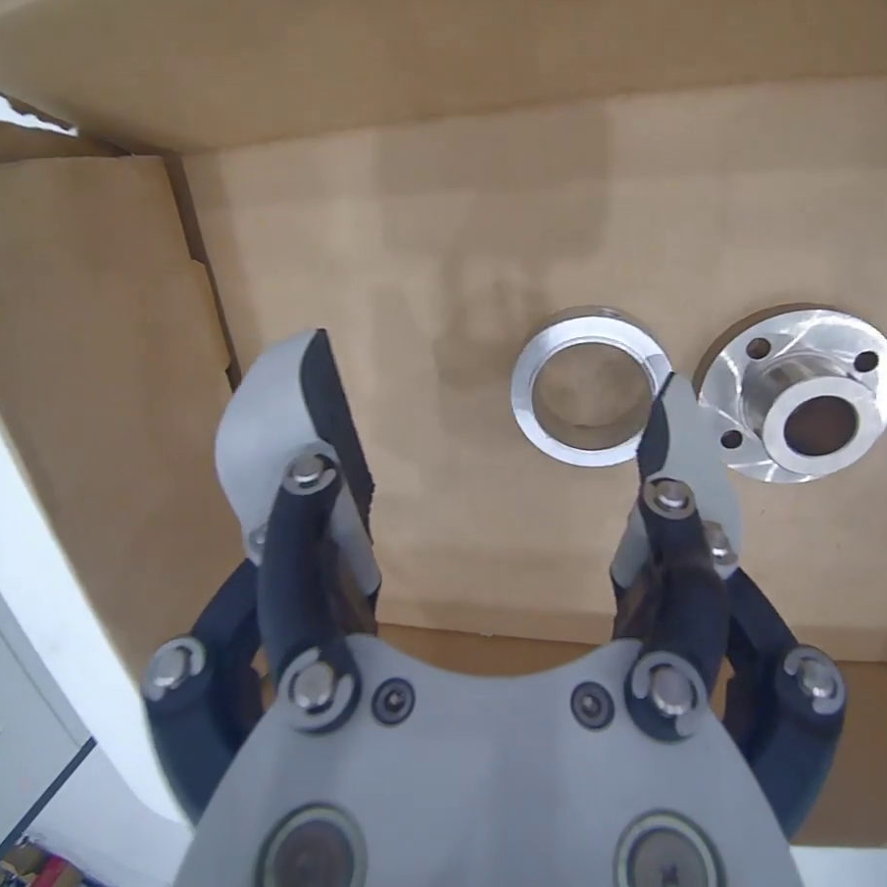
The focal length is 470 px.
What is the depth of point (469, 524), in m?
0.182
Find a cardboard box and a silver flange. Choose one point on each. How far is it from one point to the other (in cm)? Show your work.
Cardboard box: pixel (440, 101), depth ≈ 12.5 cm
Silver flange: pixel (802, 392), depth ≈ 11.9 cm
Offset in the image plane ≈ 12.3 cm
Depth offset = 12.5 − 11.9 = 0.6 cm
Total distance = √(offset in the image plane² + depth offset²) = √(12.3² + 0.6²) = 12.3 cm
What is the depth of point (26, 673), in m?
0.427
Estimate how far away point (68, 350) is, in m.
0.128
